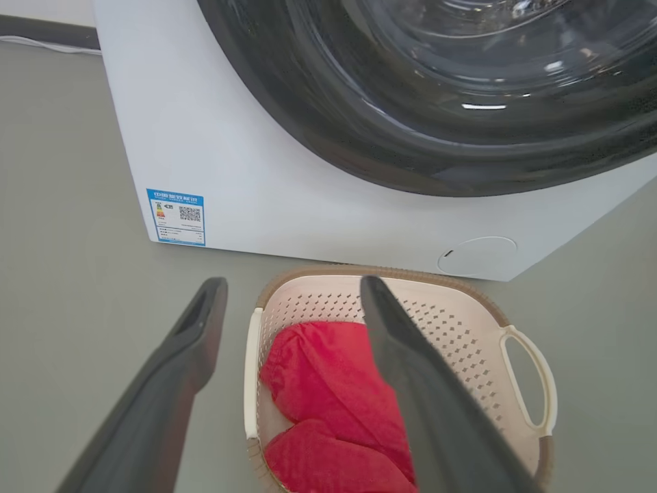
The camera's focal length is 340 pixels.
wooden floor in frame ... NO
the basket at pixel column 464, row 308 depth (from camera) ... 433 millimeters
